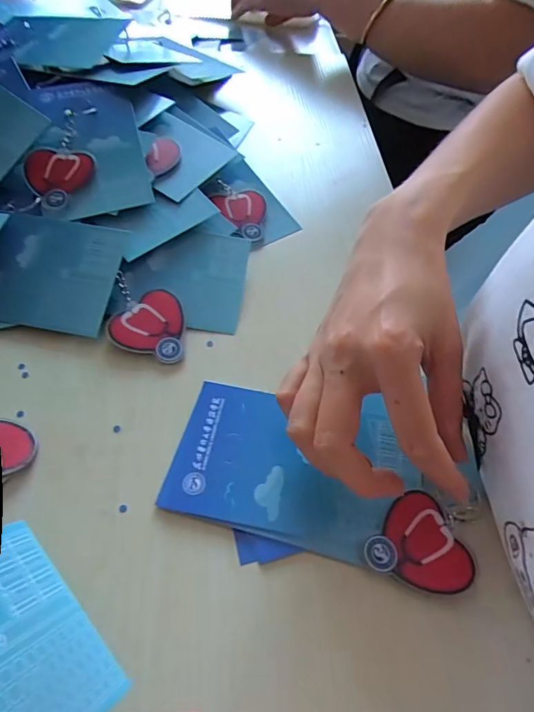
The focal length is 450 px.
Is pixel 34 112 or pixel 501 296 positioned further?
pixel 34 112

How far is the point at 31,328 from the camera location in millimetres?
298

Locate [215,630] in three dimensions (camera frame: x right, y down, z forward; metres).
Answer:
(-0.024, 0.129, 0.214)

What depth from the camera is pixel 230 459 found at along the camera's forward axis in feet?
0.837

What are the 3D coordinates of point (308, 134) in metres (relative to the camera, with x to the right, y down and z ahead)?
(0.061, -0.329, 0.674)

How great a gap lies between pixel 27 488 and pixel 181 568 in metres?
0.093

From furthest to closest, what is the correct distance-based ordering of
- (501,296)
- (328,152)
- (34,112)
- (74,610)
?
(328,152) → (34,112) → (501,296) → (74,610)

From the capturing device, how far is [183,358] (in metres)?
0.294

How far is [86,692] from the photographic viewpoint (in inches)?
6.28

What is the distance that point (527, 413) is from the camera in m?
0.187

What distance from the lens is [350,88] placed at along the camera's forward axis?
2.054ft

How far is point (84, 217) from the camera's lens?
328 mm

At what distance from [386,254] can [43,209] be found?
0.249 metres

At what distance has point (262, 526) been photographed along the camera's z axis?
0.770 ft

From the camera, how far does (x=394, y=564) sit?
224 millimetres

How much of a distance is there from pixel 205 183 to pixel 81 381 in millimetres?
188

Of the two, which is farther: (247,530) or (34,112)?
(34,112)

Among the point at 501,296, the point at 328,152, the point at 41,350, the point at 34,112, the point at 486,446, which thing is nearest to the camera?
the point at 501,296

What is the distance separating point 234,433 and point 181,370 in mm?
57

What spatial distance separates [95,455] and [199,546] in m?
0.079

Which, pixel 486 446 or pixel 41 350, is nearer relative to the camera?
pixel 486 446

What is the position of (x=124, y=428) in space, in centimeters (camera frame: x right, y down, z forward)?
(-8.4, 4.2, 26.7)

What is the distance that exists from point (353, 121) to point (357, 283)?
547 mm
